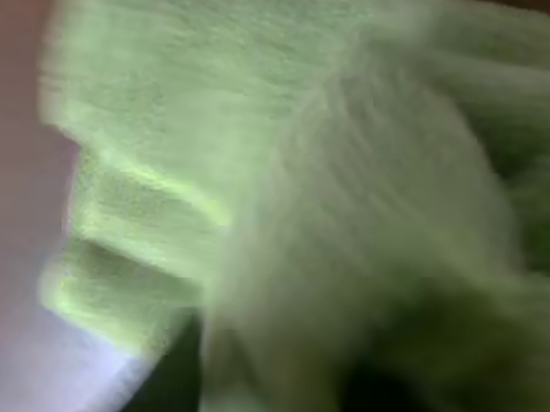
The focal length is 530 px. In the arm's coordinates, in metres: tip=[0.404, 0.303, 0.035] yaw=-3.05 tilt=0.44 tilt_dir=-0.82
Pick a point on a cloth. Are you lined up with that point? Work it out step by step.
Cloth: at (448, 188)
Spot straight below the gripper: (263, 344)
Gap right in the image ~ 0.032 m
Gap up in the image ~ 0.028 m
Image right, in the arm's axes = (cos(yaw), sin(yaw)) = (cos(-3.05), sin(-3.05)) = (-0.996, -0.091)
Image up, in the arm's axes = (-sin(yaw), cos(yaw)) = (0.091, -0.996)
Move = gap right * image right + gap up * image up = 0.032 * (-0.996, -0.091) + 0.028 * (0.091, -0.996) = (-0.029, -0.031) m
Target = tip + move = (0.404, 0.303) + (-0.029, -0.031) = (0.375, 0.272) m
Distance to move = sqrt((-0.029)**2 + (-0.031)**2) = 0.042 m
Lined up (within 0.02 m)? 0.042 >= 0.02, so no
